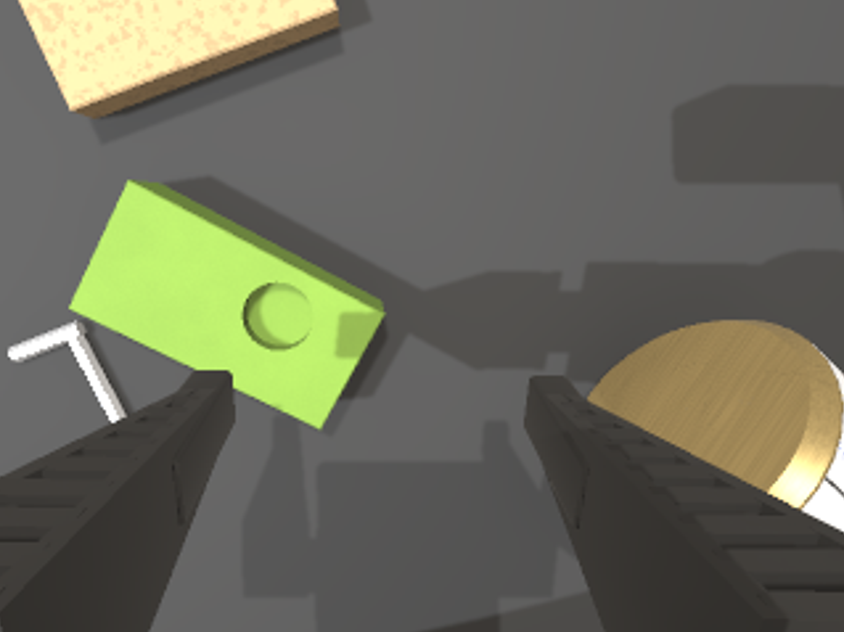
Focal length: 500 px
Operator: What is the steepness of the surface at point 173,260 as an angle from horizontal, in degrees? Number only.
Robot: 0
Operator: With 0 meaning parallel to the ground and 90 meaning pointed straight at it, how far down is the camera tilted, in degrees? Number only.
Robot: 76
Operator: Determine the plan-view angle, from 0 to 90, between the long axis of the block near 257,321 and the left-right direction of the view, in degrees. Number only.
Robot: 30
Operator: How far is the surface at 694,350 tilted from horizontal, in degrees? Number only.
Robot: 90
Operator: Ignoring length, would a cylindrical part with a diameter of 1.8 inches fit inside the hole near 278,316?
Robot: No.
